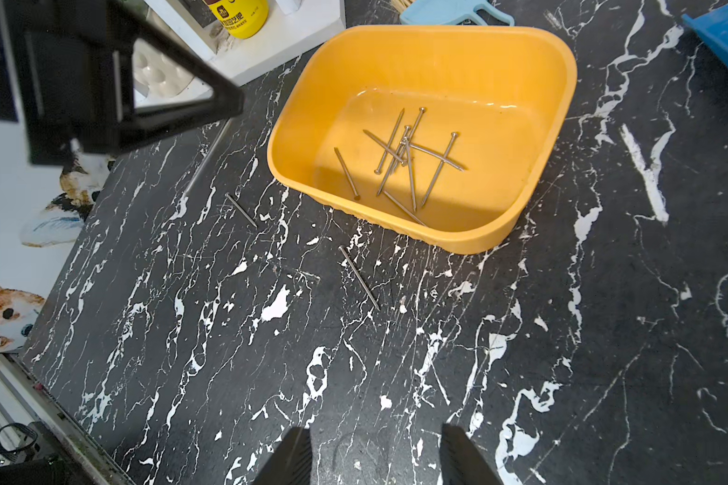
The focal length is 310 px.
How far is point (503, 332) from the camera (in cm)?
24.1
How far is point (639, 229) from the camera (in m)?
0.23
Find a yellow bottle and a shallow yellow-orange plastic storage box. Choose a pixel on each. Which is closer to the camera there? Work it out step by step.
Yellow bottle: pixel (235, 0), depth: about 42.6 cm
Shallow yellow-orange plastic storage box: pixel (490, 79), depth: about 27.7 cm
Comparison: 27.7 < 42.6
Closer: shallow yellow-orange plastic storage box
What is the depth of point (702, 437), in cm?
18.5
